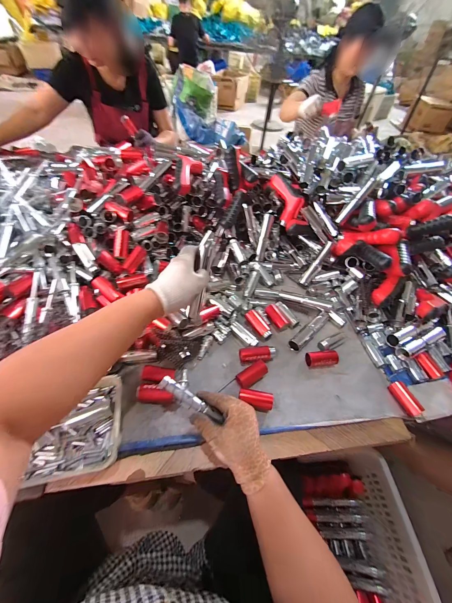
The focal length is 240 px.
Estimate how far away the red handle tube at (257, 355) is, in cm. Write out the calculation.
Edges: (239, 356), (276, 352)
Actual size ~ 7.8 cm
Apparent size = sqrt((276 - 239)**2 + (356 - 352)**2) = 37 px
Depth = focal length * actual size / apparent size = 240 * 7.8 / 37 = 50.6 cm
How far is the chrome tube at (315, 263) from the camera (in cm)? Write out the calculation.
Edges: (333, 242), (301, 285)
Actual size ~ 14.2 cm
Apparent size = sqrt((333 - 301)**2 + (285 - 242)**2) = 54 px
Depth = focal length * actual size / apparent size = 240 * 14.2 / 54 = 63.1 cm
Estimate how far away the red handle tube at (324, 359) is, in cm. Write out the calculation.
Edges: (305, 361), (339, 357)
Actual size ~ 7.1 cm
Apparent size = sqrt((339 - 305)**2 + (361 - 357)**2) = 34 px
Depth = focal length * actual size / apparent size = 240 * 7.1 / 34 = 50.1 cm
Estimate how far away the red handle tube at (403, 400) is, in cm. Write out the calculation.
Edges: (392, 382), (420, 417)
Actual size ~ 8.8 cm
Apparent size = sqrt((420 - 392)**2 + (417 - 382)**2) = 45 px
Depth = focal length * actual size / apparent size = 240 * 8.8 / 45 = 46.9 cm
